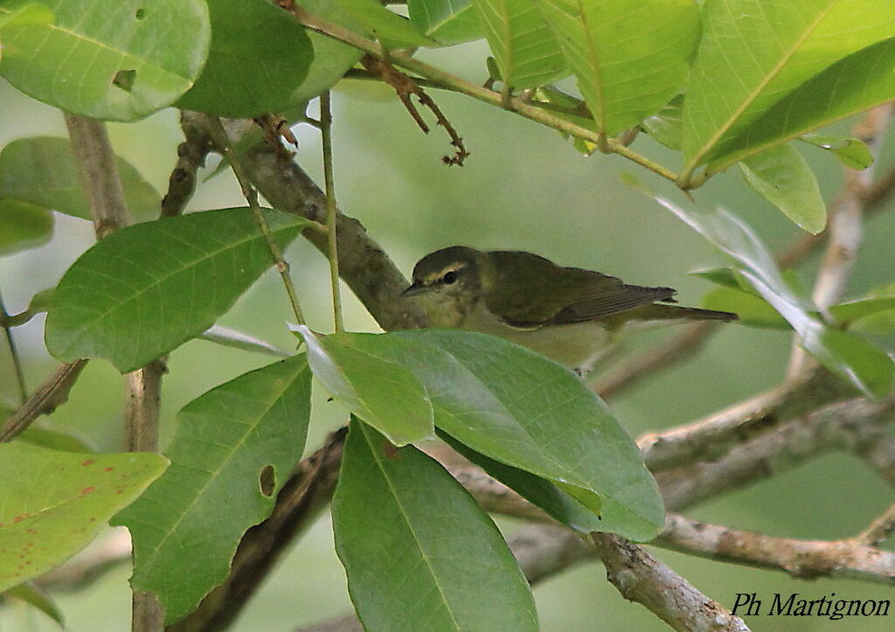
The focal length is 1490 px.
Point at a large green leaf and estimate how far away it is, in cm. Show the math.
Position in the image: (528, 418)
Edges: (343, 335), (662, 510)
Span in pixels = sqrt((662 - 343)^2 + (510 - 335)^2) = 364 px
Physical span: about 12.6 cm
Depth = focal length * physical span / span in pixels = 1490 * 12.6 / 364 = 51.6 cm
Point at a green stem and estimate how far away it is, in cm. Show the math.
Position in the image: (477, 91)
Edges: (294, 10), (676, 175)
Span in pixels = sqrt((676 - 294)^2 + (175 - 10)^2) = 416 px
Physical span: about 14.9 cm
Depth = focal length * physical span / span in pixels = 1490 * 14.9 / 416 = 53.4 cm
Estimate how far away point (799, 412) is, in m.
0.79
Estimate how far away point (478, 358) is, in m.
0.53
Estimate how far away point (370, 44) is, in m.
0.54
